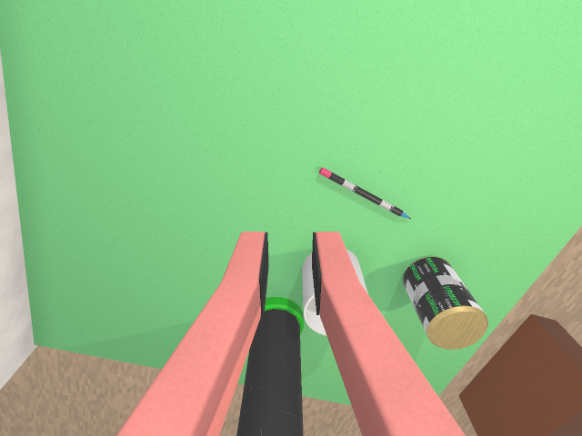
**point (x=1, y=394) or the can at (x=444, y=304) nearer to camera
[A] point (x=1, y=394)
[B] the can at (x=444, y=304)**
[B] the can at (x=444, y=304)

**the pen at (x=362, y=193) or point (x=268, y=56) nearer to camera
[A] point (x=268, y=56)
[B] the pen at (x=362, y=193)**
[A] point (x=268, y=56)

**point (x=507, y=402) or point (x=22, y=31) nearer to camera
[A] point (x=22, y=31)
[B] point (x=507, y=402)**
[A] point (x=22, y=31)

